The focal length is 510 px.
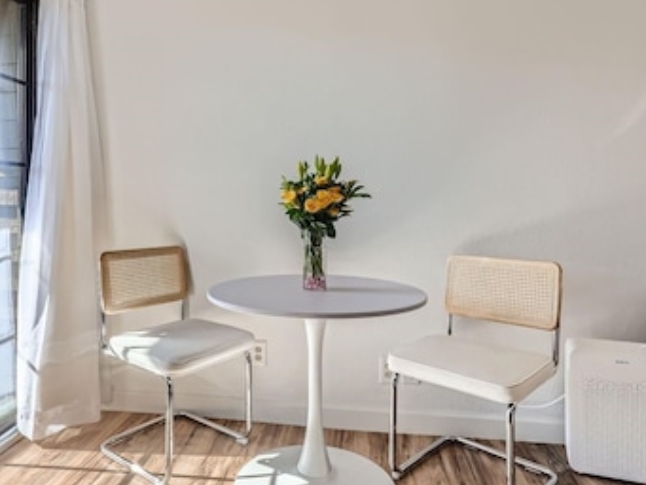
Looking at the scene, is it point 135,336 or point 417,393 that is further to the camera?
point 417,393

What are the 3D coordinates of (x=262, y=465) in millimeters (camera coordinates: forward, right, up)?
(2132, -257, -884)

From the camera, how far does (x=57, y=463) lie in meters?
2.14

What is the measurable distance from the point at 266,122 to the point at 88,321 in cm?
130

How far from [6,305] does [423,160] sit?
2.07 m

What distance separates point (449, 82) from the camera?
7.78 feet

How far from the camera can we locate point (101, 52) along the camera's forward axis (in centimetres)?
245

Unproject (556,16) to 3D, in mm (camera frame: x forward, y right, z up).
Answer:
(2319, 1044, 1035)

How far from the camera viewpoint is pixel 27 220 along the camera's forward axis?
2.19m

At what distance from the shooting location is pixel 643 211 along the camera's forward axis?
94.2 inches

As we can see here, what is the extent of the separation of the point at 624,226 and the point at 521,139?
0.58 metres

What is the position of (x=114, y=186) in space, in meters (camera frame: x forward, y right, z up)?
(2.52, -1.08, 0.29)

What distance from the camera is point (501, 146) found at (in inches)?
94.2

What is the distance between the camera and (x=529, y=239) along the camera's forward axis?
7.98 ft

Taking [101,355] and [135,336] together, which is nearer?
[135,336]

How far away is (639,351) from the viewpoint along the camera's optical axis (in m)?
2.19

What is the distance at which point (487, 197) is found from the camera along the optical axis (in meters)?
2.42

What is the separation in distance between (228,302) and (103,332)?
2.79 ft

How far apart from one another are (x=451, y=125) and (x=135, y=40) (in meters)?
1.63

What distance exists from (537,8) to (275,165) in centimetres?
139
